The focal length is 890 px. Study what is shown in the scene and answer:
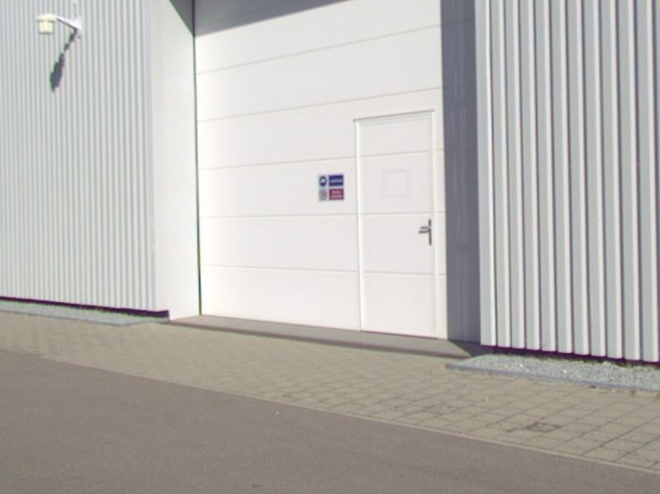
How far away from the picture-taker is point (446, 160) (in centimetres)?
876

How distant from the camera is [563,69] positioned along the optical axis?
7022 mm

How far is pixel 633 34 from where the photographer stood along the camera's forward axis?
661 centimetres

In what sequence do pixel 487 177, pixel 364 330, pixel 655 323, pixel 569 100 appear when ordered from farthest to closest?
pixel 364 330 > pixel 487 177 > pixel 569 100 > pixel 655 323

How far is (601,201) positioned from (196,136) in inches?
243

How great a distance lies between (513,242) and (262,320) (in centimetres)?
421

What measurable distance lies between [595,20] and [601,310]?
2.22m

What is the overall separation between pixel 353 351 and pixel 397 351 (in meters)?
0.53

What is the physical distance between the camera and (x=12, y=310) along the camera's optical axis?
13.5m

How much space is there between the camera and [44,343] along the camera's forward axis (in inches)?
402

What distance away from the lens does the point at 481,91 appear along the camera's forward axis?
25.0 feet

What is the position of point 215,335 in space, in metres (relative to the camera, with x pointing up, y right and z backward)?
(-0.99, -1.30, -10.38)

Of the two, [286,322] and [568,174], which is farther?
[286,322]

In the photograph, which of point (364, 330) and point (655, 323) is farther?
point (364, 330)

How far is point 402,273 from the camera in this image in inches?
362

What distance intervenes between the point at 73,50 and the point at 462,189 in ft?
21.4

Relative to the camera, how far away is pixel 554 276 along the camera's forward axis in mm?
7206

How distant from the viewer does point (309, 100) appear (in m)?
10.1

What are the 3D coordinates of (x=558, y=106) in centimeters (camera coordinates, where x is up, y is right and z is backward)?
(111, 185, -707)

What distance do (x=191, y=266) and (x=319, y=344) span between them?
9.64ft

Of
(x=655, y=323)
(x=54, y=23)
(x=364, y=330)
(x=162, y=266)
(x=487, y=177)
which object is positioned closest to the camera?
(x=655, y=323)

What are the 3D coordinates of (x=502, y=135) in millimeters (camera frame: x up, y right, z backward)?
(919, 1470, -7481)

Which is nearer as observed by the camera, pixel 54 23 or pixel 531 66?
pixel 531 66
